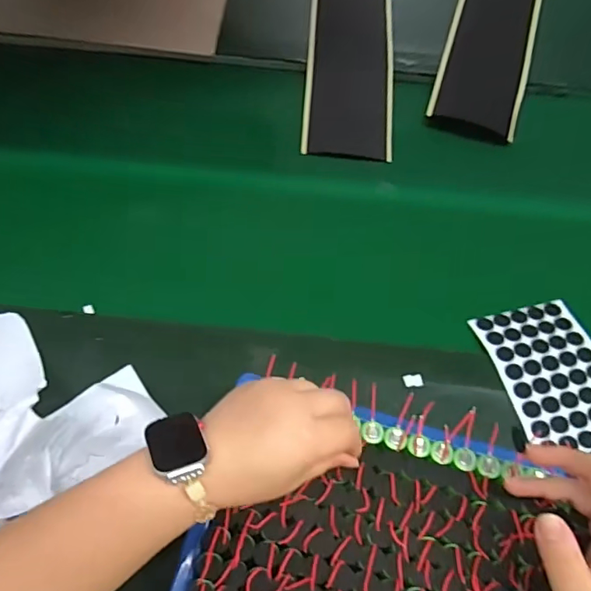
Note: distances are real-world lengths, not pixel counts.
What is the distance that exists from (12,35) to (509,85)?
2.393 feet

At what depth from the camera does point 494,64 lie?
2.483ft

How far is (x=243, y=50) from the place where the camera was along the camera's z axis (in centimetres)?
123.3

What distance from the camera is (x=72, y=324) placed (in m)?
0.49

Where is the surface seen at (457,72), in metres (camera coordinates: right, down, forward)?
(0.211, -0.289, 0.742)

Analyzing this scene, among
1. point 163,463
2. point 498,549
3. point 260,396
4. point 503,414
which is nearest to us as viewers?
point 163,463

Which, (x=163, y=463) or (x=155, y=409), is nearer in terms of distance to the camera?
(x=163, y=463)

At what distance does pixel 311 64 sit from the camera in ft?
2.36

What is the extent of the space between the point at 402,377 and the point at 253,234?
20.24 inches

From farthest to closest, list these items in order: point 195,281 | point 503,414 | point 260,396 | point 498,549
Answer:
point 195,281
point 503,414
point 498,549
point 260,396

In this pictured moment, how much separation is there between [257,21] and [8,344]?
1.02 metres

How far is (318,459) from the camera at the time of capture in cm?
31.2

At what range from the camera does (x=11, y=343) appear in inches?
17.95

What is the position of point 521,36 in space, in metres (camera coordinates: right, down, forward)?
(0.308, -0.351, 0.789)

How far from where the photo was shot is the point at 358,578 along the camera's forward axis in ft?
1.09

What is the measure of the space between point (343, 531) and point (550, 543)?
13.1 centimetres

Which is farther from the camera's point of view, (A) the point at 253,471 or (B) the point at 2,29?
(B) the point at 2,29

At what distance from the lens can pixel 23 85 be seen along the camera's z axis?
0.82 meters

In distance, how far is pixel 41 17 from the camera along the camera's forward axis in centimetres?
79.2

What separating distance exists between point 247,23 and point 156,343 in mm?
955

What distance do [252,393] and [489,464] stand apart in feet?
0.65

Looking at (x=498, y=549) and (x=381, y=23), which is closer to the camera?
(x=498, y=549)

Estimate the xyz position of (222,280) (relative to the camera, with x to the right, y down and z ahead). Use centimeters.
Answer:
(-14.1, -2.2, 93.8)
